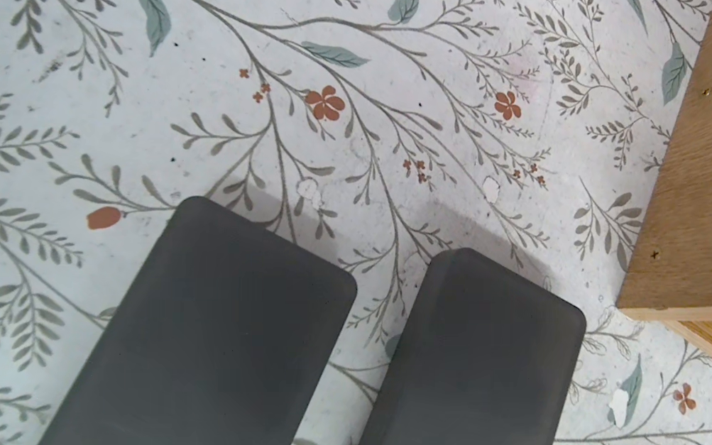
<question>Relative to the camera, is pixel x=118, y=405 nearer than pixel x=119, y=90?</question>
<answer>yes</answer>
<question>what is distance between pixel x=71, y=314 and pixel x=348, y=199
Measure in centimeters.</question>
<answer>~10 cm</answer>
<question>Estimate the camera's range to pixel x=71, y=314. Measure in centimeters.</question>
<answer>~18 cm</answer>
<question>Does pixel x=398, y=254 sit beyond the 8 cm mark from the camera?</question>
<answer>yes</answer>
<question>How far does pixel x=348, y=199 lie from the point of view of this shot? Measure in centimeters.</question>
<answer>~20 cm</answer>
